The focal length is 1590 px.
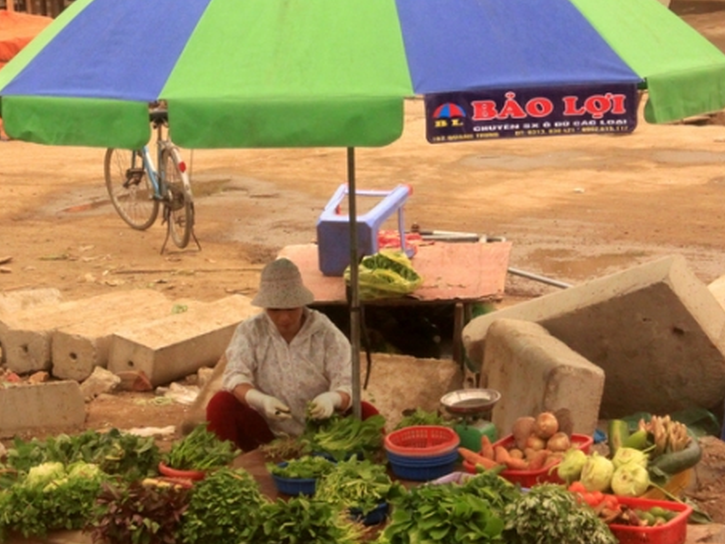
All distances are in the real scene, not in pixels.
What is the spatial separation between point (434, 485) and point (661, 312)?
8.46ft

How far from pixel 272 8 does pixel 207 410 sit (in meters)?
2.35

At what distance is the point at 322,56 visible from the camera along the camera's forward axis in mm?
4941

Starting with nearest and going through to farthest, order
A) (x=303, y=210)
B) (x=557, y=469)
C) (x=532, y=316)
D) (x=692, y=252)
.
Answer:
(x=557, y=469)
(x=532, y=316)
(x=692, y=252)
(x=303, y=210)

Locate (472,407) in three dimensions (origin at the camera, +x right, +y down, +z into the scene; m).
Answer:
(0.44, 0.55, 6.43)

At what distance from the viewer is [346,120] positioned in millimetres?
4791

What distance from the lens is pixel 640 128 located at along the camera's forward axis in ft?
55.4

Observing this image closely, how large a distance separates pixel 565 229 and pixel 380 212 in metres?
3.80

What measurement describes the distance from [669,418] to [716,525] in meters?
1.41

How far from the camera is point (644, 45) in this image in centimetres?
525

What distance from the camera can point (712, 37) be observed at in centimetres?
2192

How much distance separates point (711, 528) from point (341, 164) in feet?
34.4

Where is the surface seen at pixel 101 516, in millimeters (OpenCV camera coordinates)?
(-949, 888, 5746)

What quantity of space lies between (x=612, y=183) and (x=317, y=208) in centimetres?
270

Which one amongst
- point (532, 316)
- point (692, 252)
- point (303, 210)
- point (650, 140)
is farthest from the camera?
point (650, 140)

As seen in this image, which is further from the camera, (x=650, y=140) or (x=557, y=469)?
(x=650, y=140)

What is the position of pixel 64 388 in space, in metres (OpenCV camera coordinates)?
(-1.56, 0.61, 8.27)

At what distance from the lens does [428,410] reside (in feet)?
25.4

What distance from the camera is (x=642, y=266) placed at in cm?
792

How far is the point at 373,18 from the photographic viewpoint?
5.02 m

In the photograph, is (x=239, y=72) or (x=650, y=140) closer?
(x=239, y=72)

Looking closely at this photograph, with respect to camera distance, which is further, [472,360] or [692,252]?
[692,252]

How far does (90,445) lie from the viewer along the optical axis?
635cm
